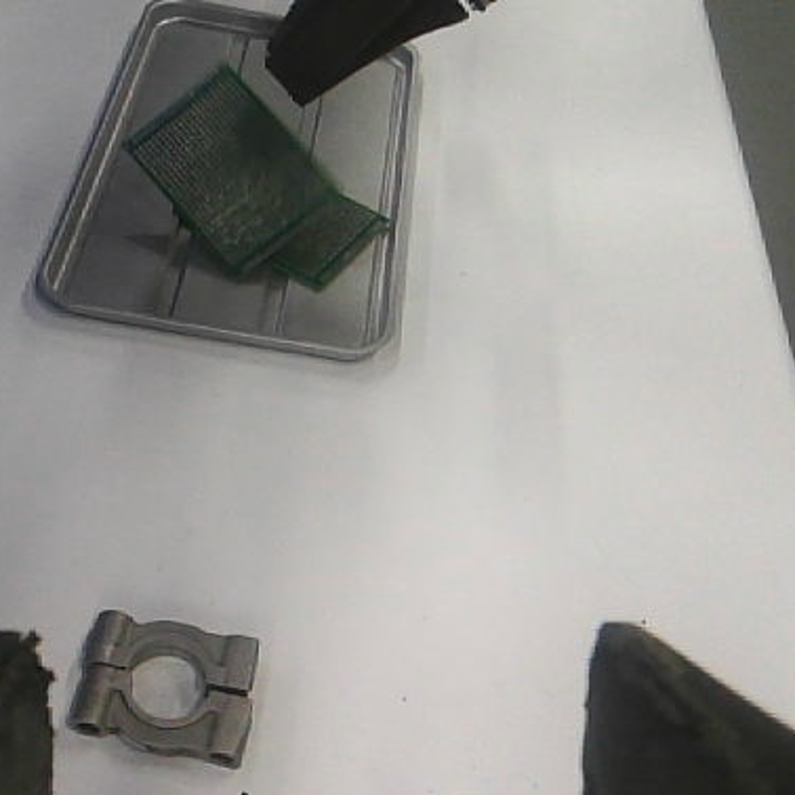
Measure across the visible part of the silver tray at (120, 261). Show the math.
True size ≈ 14.6 cm
Edge pixels: (89, 149), (402, 205)
Size in the image = sqrt((402 - 89)^2 + (205 - 149)^2) = 318 px
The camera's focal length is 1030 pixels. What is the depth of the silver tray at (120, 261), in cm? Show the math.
Distance = focal length * true size / size in the image = 1030 * 14.6 / 318 = 47.3 cm
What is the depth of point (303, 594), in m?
0.35
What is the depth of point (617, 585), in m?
0.37
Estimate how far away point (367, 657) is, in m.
0.34
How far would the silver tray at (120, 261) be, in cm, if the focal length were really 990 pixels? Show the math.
Distance = focal length * true size / size in the image = 990 * 14.6 / 318 = 45.5 cm
